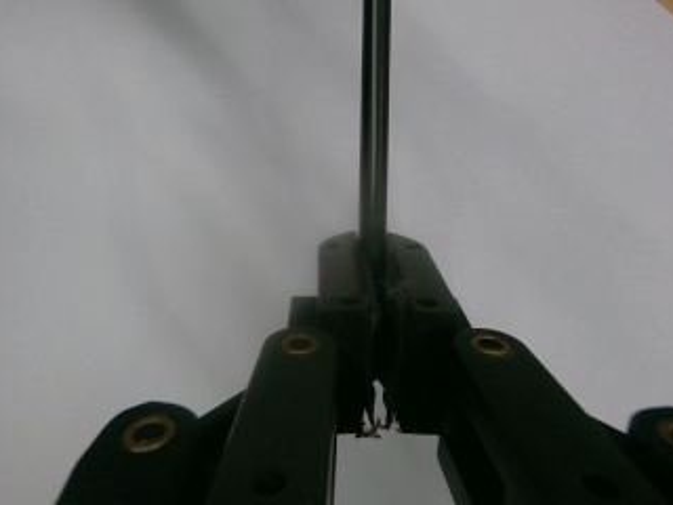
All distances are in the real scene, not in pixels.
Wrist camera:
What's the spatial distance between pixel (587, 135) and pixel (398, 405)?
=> 9.5 inches
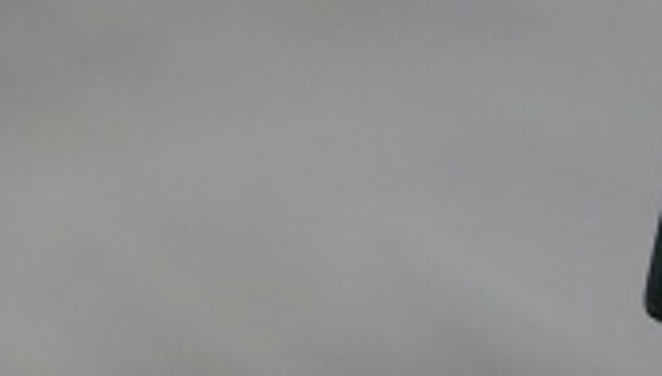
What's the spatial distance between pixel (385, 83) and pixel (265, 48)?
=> 1.8 inches
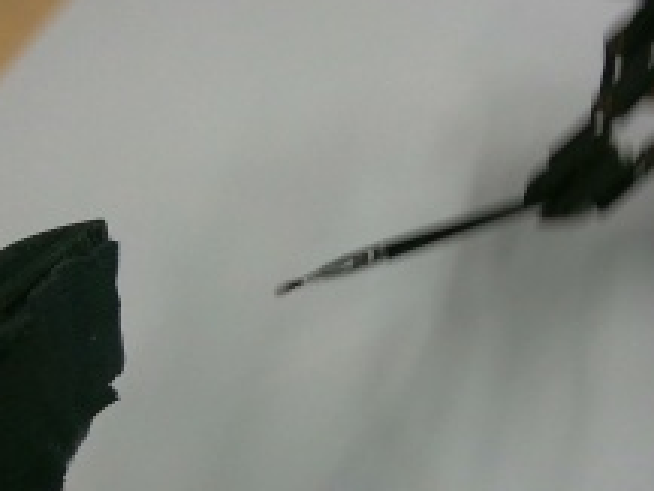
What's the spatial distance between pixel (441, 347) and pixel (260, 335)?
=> 3.5 inches
